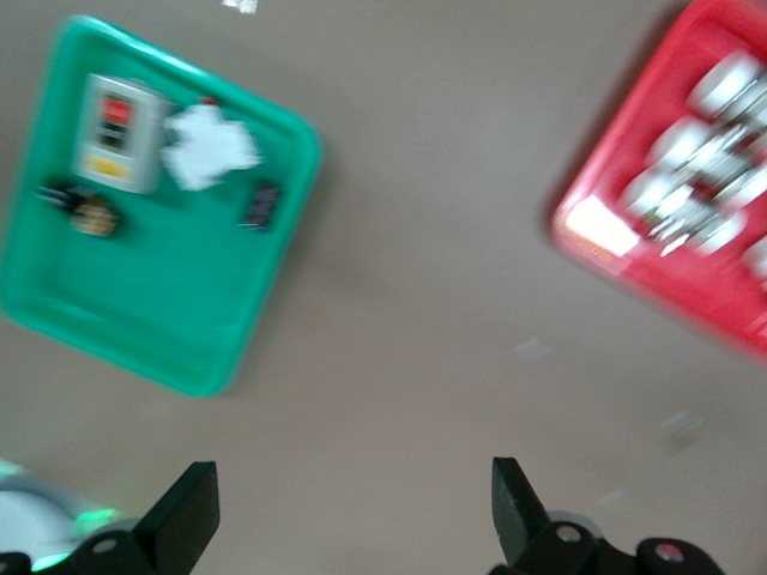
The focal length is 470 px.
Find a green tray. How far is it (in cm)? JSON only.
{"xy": [161, 298], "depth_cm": 52.8}
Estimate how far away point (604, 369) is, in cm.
53.9
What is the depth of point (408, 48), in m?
0.450
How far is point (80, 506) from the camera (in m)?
0.619
